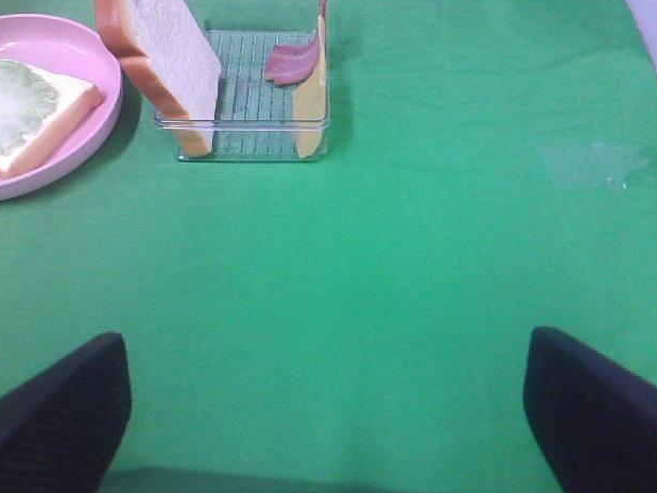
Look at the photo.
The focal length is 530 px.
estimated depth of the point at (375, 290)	37 centimetres
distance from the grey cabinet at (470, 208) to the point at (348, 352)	Not in this picture
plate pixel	(99, 120)
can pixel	Can not visible
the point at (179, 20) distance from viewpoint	40 centimetres
